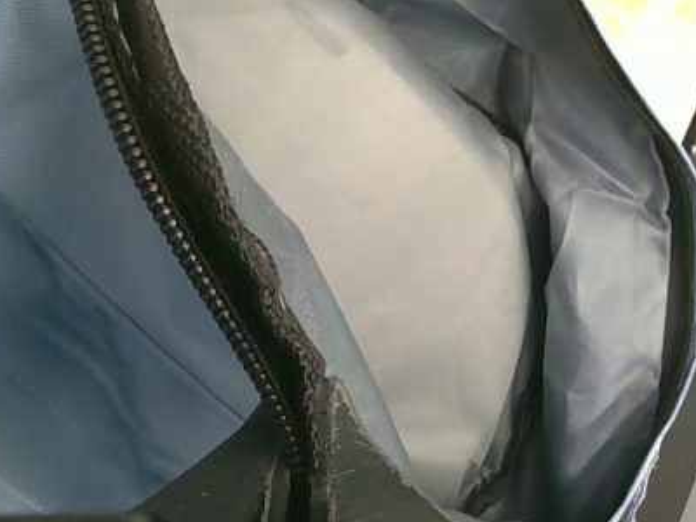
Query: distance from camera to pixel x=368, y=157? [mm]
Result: Depth: 256 millimeters.
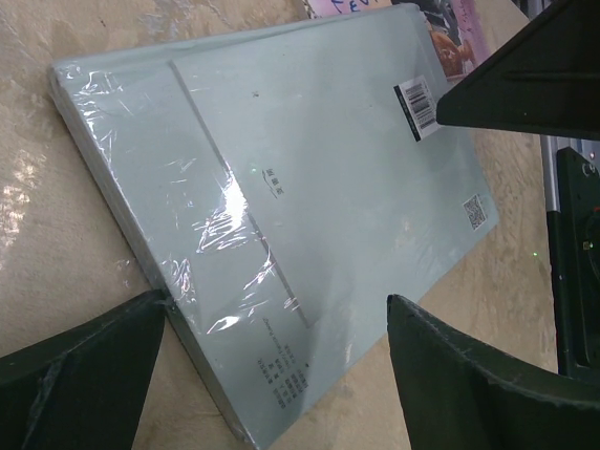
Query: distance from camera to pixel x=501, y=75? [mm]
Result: Depth: 183 millimeters.
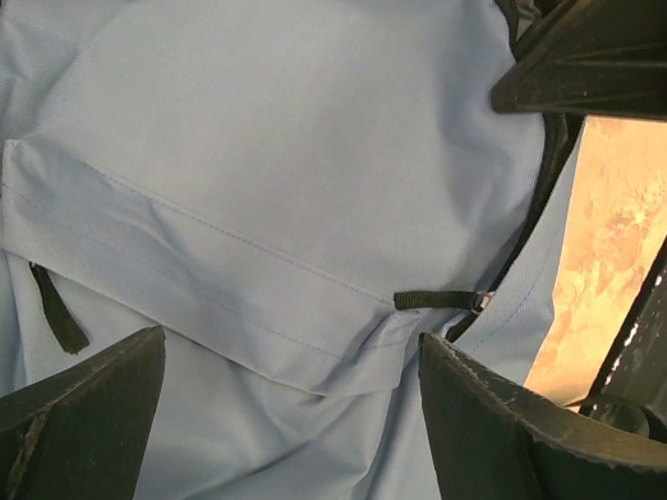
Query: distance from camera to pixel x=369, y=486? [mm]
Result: Depth: 268 millimeters.
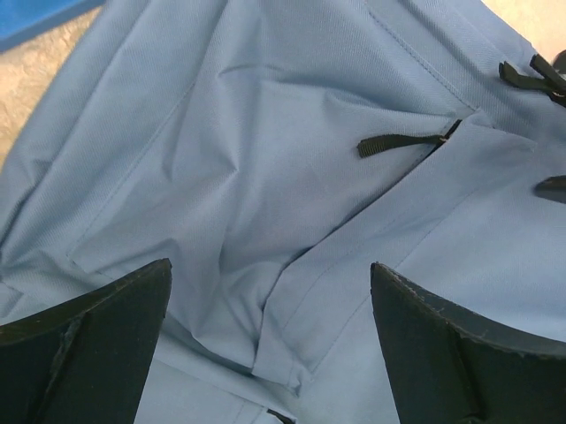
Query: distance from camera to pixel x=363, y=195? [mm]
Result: Depth: 208 millimeters.
